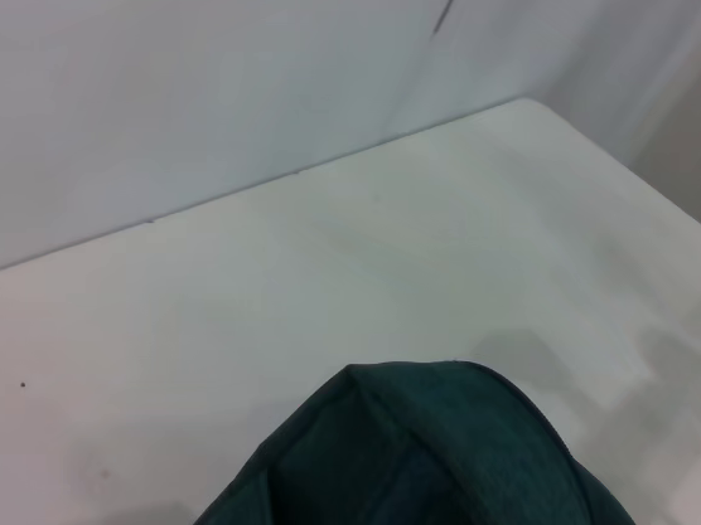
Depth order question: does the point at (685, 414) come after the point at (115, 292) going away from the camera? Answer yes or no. yes
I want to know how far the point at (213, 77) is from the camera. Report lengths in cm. about 42.0 centimeters
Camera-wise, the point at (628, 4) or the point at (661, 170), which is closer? the point at (628, 4)
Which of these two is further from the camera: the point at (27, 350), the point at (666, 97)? the point at (666, 97)
